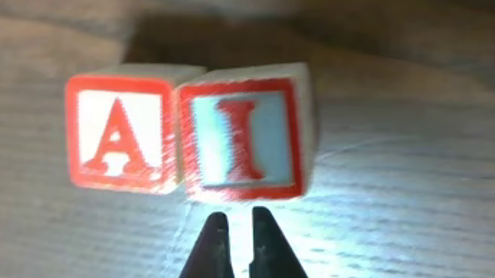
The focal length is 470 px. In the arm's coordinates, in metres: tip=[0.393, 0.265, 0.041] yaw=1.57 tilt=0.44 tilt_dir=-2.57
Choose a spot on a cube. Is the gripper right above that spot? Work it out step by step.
Cube: at (117, 134)
Going straight down, the gripper lands at: (266, 186)
Gap right in the image: about -0.033 m
Gap up in the image: about 0.019 m
Image right, in the arm's axes = (cos(yaw), sin(yaw)) = (cos(1.57), sin(1.57)) = (0.001, 1.000)
Image up, in the arm's axes = (-sin(yaw), cos(yaw)) = (-1.000, 0.001)
Move = gap right * image right + gap up * image up = -0.033 * (0.001, 1.000) + 0.019 * (-1.000, 0.001) = (-0.019, -0.033) m
Goal = tip + move = (0.393, 0.265) + (-0.019, -0.033) = (0.374, 0.232) m
Length of the move = sqrt((-0.019)^2 + (-0.033)^2) = 0.038 m
Lined up (within 0.02 m)? 0.038 >= 0.02, so no
